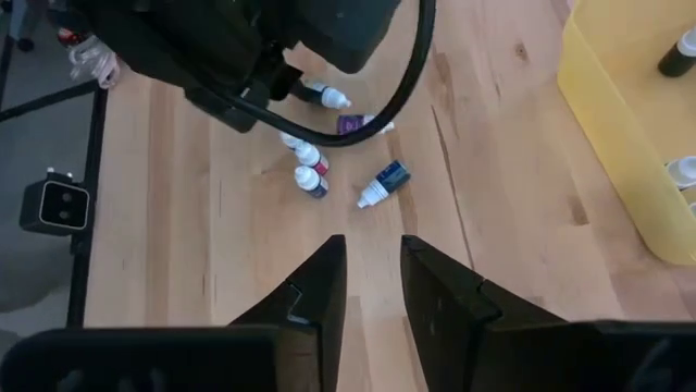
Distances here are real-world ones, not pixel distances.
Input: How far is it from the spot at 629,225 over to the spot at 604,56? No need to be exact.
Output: 14 centimetres
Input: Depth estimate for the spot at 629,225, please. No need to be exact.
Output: 24 centimetres
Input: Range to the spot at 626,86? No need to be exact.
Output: 27 centimetres
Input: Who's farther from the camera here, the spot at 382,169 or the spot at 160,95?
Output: The spot at 160,95
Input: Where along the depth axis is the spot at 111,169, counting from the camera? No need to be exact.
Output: 39 centimetres
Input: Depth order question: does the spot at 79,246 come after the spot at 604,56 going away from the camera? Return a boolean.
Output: True
